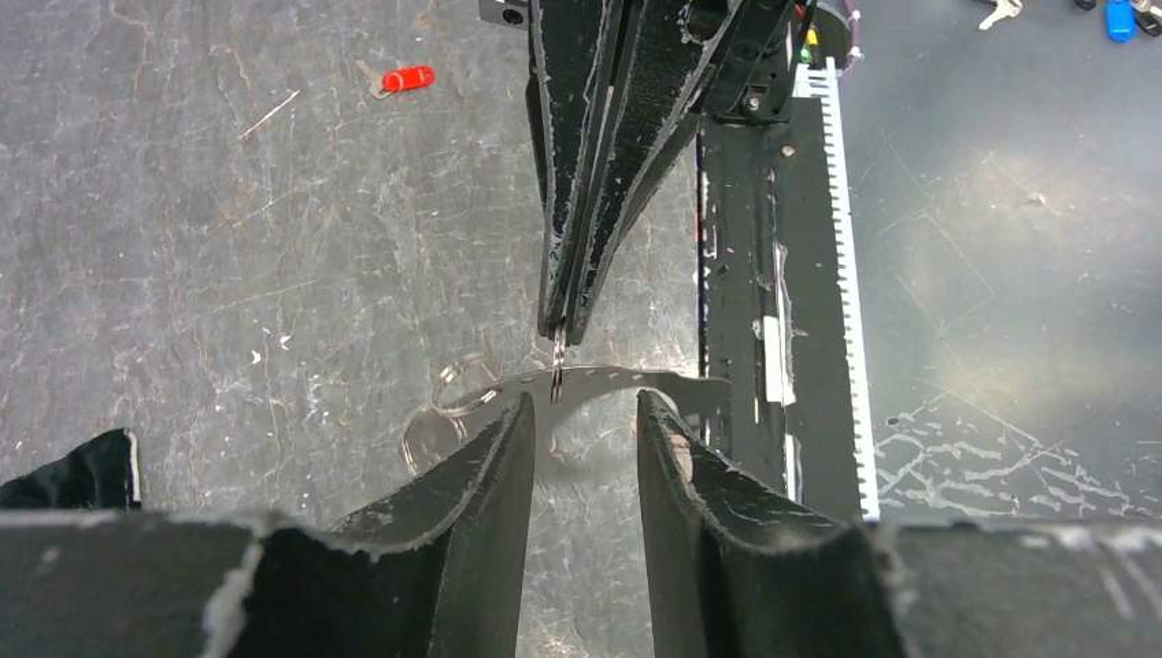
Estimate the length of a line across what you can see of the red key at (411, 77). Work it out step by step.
True size ≈ 4.6 cm
Opposite edges: (383, 83), (433, 74)
Apparent size = √((433 − 383)² + (83 − 74)²) = 51 px
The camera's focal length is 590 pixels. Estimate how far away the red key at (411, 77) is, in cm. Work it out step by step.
Depth = focal length × true size ÷ apparent size = 590 × 4.6 ÷ 51 = 53.2 cm
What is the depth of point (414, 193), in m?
0.51
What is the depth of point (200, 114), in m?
0.53
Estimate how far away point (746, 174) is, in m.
0.52
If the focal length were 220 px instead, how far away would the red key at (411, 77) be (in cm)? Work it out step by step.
Depth = focal length × true size ÷ apparent size = 220 × 4.6 ÷ 51 = 19.8 cm
